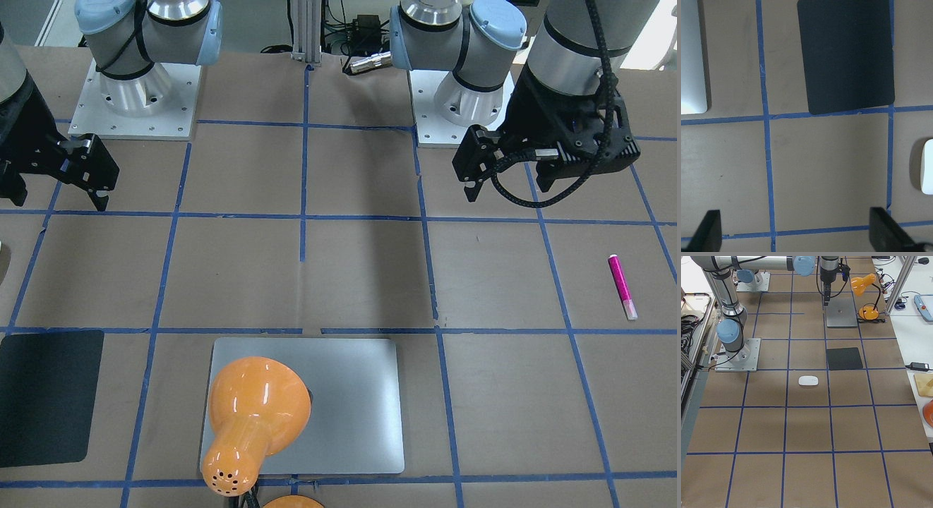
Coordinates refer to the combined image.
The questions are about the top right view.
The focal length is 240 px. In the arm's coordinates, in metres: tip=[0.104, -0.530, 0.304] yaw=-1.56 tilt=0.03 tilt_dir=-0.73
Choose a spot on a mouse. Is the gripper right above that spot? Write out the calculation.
Mouse: pixel (932, 166)
Spot straight below the gripper: (779, 141)
Gap right in the image ≈ 0.293 m
Gap up in the image ≈ -0.053 m
Image right, in the arm's axes = (cos(yaw), sin(yaw)) = (cos(-1.56), sin(-1.56)) = (0.011, -1.000)
Image up, in the arm's axes = (-sin(yaw), cos(yaw)) = (1.000, 0.011)
Move = gap right × image right + gap up × image up = 0.293 × (0.011, -1.000) + (-0.053) × (1.000, 0.011) = (-0.050, -0.294) m
New position = tip + move = (0.104, -0.530) + (-0.050, -0.294) = (0.054, -0.824) m
Distance to move = √((-0.050)² + (-0.294)²) = 0.298 m
Lined up (within 0.02 m)? 0.298 ≥ 0.02, so no
